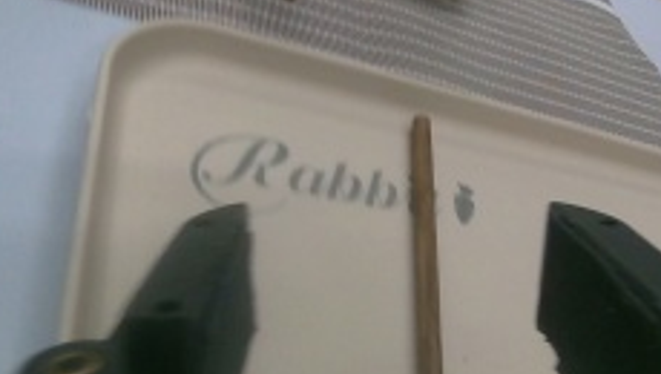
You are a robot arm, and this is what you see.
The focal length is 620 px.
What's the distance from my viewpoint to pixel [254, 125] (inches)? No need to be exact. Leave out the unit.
8
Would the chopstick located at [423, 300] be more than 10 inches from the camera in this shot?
no
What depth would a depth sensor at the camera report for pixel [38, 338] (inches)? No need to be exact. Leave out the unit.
5
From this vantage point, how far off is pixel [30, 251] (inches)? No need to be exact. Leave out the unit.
6
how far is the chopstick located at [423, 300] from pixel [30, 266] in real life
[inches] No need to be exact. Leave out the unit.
4
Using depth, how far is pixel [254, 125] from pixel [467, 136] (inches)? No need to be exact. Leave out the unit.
4
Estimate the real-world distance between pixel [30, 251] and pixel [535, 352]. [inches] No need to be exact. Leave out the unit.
6
